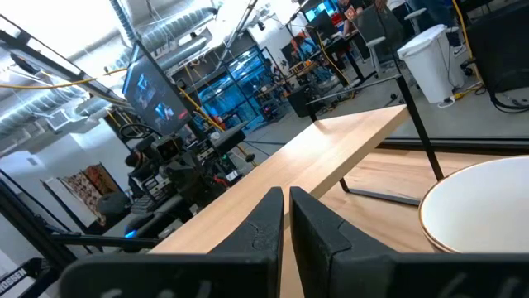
[INFO] fingertips → the white mug (inches): 6.8
